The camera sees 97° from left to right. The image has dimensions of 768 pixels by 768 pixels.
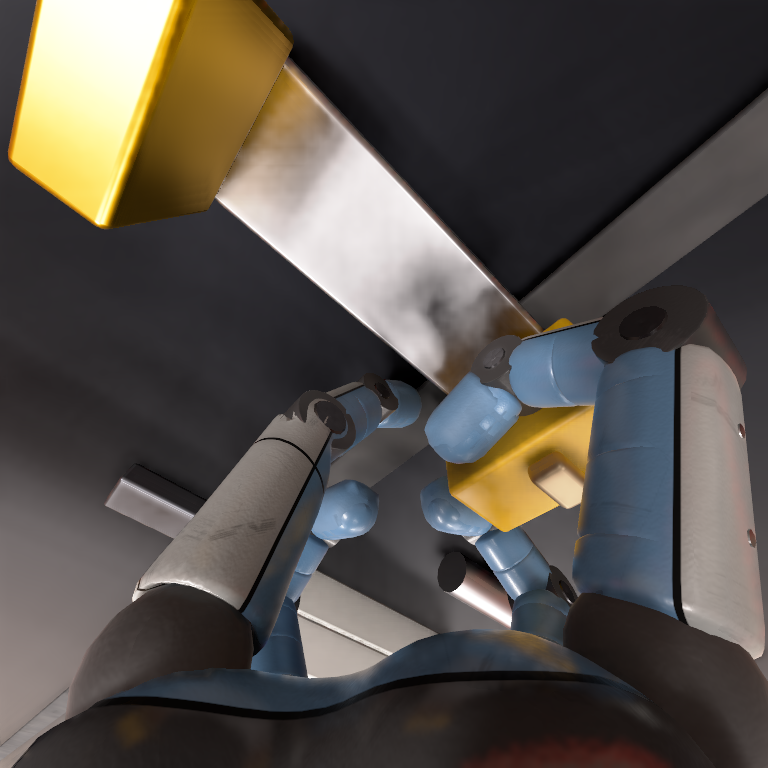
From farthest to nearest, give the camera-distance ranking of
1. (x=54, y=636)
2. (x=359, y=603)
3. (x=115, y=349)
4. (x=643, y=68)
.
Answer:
(x=54, y=636) → (x=359, y=603) → (x=115, y=349) → (x=643, y=68)

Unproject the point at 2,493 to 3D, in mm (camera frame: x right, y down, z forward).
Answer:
(-227, 65, 200)

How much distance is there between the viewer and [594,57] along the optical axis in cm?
8.4

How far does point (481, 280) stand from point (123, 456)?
0.194 meters

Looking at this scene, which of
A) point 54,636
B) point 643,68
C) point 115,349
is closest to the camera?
point 643,68

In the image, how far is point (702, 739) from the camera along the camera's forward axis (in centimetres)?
3.1

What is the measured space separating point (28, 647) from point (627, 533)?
1.765 feet

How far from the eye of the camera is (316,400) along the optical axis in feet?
0.274

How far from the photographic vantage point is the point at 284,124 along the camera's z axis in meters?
0.086

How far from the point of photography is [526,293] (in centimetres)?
11.7

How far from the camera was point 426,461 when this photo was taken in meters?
0.162

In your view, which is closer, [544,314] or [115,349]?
[544,314]

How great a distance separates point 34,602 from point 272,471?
0.381 meters

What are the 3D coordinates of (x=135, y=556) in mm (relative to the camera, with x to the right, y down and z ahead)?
(-168, 117, 227)

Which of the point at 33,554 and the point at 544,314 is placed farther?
the point at 33,554

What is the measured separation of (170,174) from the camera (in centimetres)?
7.0

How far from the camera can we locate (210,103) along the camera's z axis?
0.065 m

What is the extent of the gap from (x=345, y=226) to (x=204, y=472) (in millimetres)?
148

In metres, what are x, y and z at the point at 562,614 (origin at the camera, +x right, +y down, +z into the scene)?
(0.054, 0.070, 0.102)

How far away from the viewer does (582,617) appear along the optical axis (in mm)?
41

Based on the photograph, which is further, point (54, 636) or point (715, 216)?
point (54, 636)

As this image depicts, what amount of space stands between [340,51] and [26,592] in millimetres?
414

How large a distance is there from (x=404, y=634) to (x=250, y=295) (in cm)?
24.1
